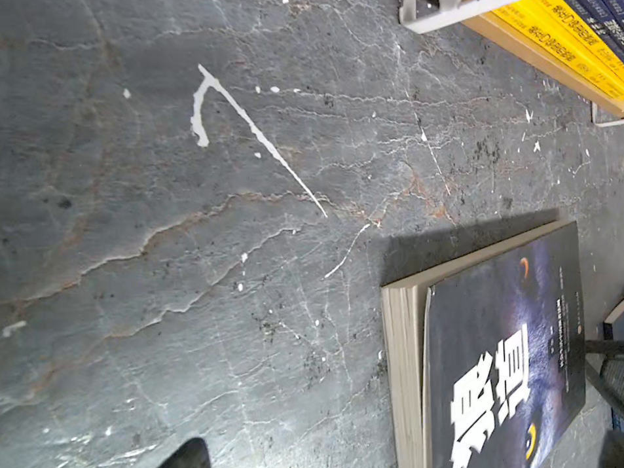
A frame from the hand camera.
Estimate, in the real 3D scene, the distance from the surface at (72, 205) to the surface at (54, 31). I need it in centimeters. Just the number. 4
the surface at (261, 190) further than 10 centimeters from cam yes
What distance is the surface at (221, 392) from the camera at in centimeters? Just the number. 16
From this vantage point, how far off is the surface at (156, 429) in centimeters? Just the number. 15
